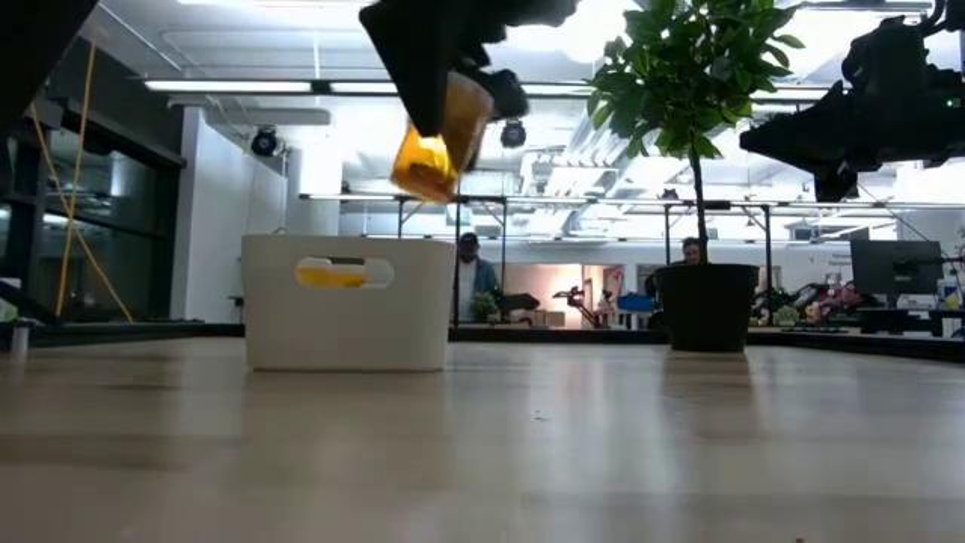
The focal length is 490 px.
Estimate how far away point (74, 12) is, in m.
0.382
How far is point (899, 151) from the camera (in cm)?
38.8
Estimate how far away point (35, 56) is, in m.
0.376
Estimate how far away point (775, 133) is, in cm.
42.5
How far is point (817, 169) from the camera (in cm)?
42.9
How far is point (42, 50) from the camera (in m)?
0.378
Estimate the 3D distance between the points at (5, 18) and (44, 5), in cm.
2.7
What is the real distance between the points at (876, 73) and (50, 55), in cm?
60.7
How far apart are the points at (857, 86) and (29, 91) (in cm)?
68.9
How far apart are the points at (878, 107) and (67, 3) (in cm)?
59.2
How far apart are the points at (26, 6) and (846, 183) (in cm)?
68.3
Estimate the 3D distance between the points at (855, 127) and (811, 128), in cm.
3.5
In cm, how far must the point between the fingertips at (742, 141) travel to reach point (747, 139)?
0.6
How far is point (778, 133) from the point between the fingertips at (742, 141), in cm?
2.9
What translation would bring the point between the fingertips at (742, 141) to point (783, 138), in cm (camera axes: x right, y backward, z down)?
2.2, 2.4, 0.4
